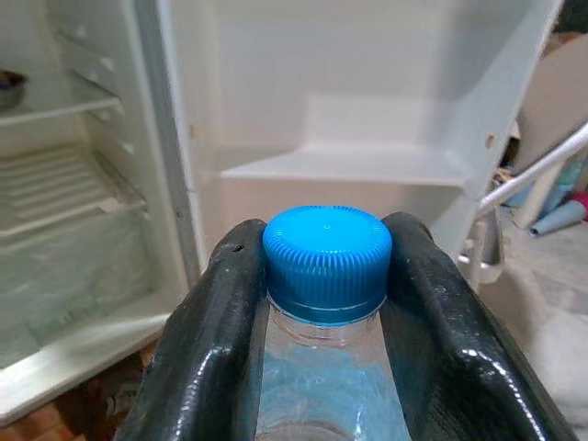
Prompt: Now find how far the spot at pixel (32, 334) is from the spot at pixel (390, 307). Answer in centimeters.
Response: 76.6 cm.

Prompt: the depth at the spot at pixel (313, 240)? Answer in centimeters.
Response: 8.2 cm.

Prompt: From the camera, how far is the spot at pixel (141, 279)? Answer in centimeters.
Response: 75.3 cm.

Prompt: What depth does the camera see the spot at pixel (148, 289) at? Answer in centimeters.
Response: 77.6 cm.

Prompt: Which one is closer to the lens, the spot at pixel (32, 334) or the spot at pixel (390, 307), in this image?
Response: The spot at pixel (390, 307).

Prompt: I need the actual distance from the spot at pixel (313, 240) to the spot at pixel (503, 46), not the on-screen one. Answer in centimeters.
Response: 40.3 cm.

